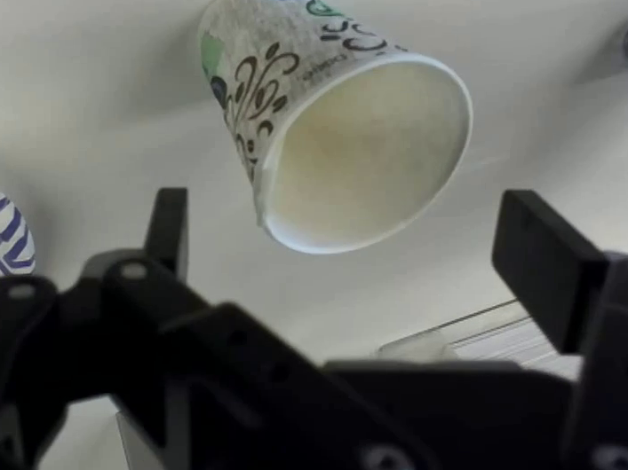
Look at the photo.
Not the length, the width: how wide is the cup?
0.082 m.
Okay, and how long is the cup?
0.116 m.
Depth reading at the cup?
0.227 m.
